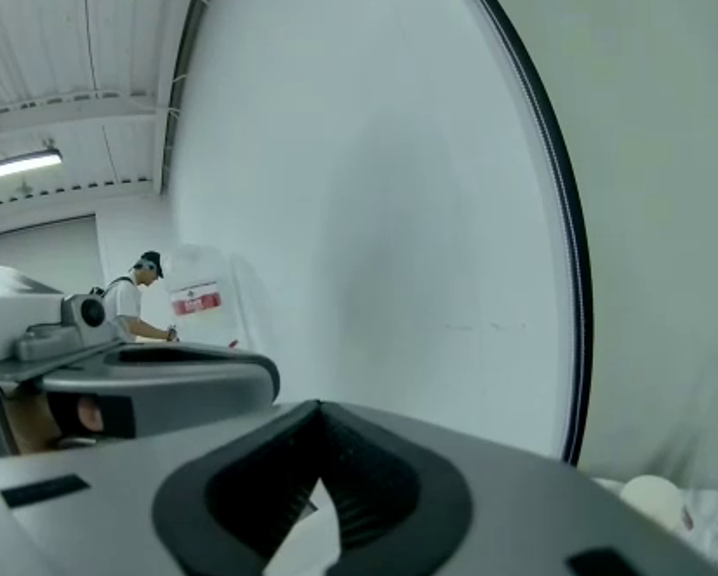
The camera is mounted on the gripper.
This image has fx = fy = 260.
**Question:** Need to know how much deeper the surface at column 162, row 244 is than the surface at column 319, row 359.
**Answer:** 219.3 centimetres

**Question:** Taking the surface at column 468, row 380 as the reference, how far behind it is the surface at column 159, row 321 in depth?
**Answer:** 229.5 centimetres

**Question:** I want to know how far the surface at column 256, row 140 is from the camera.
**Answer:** 66.0 centimetres

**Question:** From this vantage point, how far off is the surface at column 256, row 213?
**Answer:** 74.6 centimetres

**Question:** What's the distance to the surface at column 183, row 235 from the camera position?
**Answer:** 207.3 centimetres

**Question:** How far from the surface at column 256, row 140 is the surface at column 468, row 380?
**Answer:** 78.0 centimetres

